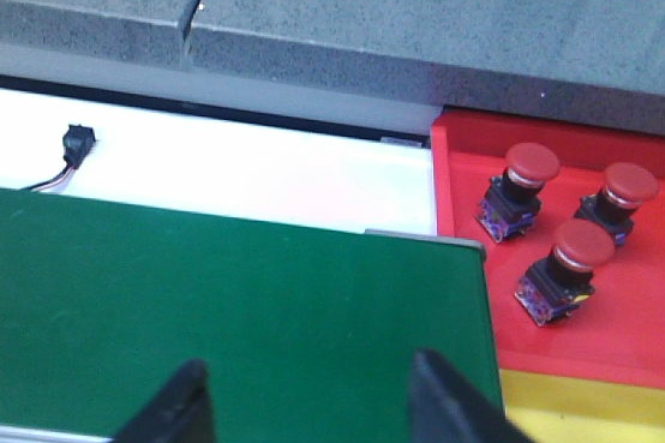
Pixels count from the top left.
To set a cup down right next to the red button @ (532,161), which side of the image should it go on, left or right?
Answer:
Right.
If the picture stays fixed, which way must the frame move to put the red tray @ (628,336) in the centre, right or left?
Answer:
Right.
If this image were rotated 180 degrees, which side of the red button @ (532,161) would the gripper be on, right or left?
Answer:
Right.
